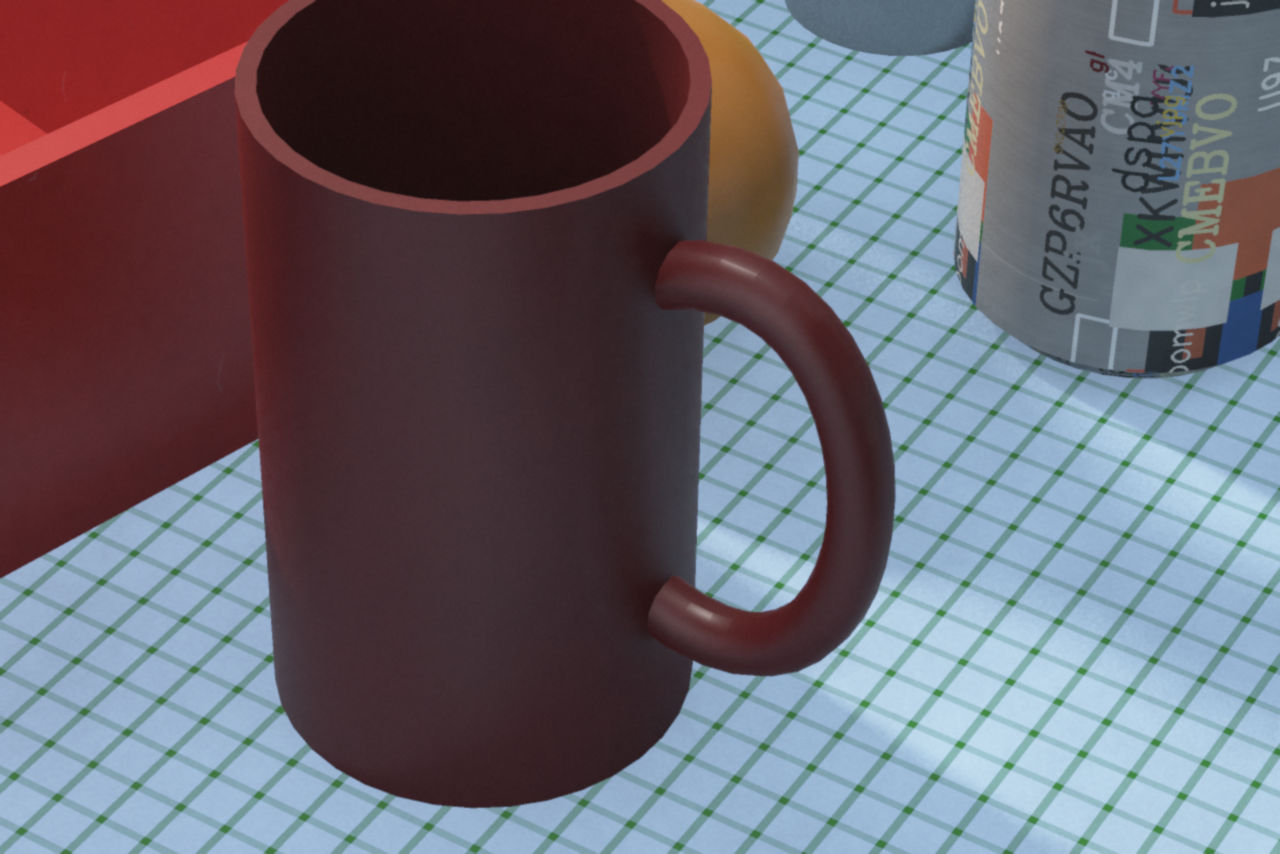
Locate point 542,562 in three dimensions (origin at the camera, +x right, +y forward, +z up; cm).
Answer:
(-1.4, 51.2, -2.0)

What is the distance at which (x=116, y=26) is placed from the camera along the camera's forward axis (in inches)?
25.15

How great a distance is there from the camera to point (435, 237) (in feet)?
1.553

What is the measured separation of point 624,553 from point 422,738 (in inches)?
1.74

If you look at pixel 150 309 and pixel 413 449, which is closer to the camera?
pixel 413 449

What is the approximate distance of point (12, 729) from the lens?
55.3cm

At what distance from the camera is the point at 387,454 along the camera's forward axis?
50.0 cm

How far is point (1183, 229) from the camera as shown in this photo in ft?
1.967

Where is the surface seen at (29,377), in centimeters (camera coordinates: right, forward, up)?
(-9.8, 56.3, 0.8)

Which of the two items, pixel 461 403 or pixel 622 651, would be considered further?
pixel 622 651

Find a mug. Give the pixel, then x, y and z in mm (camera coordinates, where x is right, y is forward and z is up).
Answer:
(511, 391), at (-18, 490, 5)

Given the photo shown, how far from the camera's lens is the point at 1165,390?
2.050ft

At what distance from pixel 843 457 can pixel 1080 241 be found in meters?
0.128

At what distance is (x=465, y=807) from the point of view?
1.776 ft

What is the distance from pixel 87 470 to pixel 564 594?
106 millimetres

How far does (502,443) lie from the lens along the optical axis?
0.496 metres

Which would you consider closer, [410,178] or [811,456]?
[410,178]

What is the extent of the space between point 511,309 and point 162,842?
0.110 metres
